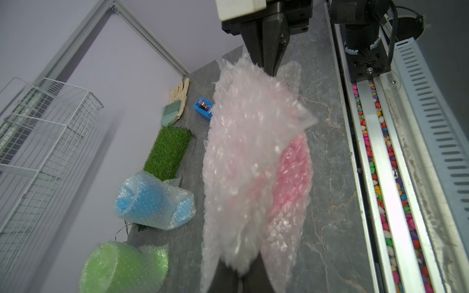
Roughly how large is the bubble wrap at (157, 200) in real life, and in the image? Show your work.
Actual size ≈ 19.3 cm
Endpoints: (118, 192), (195, 209)
Apparent size = √((195 − 118)² + (209 − 192)²) = 79 px
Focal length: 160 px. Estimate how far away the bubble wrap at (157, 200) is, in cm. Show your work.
Depth = focal length × actual size ÷ apparent size = 160 × 19.3 ÷ 79 = 39.1 cm
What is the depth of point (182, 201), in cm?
47.7
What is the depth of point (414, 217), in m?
0.24
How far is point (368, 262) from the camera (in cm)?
24.9
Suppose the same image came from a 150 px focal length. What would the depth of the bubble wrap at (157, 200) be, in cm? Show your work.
Depth = focal length × actual size ÷ apparent size = 150 × 19.3 ÷ 79 = 36.6 cm
